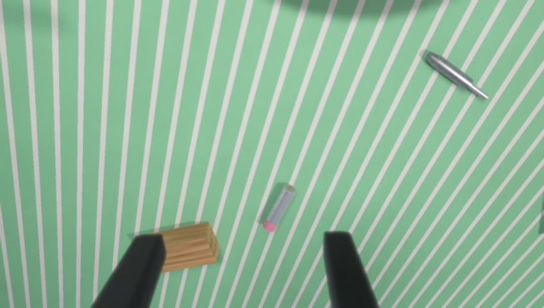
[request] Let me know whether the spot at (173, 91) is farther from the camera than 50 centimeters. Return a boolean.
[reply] False
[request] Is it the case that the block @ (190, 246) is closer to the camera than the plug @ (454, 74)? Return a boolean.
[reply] False
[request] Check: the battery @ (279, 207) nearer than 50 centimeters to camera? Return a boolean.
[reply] True
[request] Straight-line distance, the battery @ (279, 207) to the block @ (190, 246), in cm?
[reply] 8 centimeters
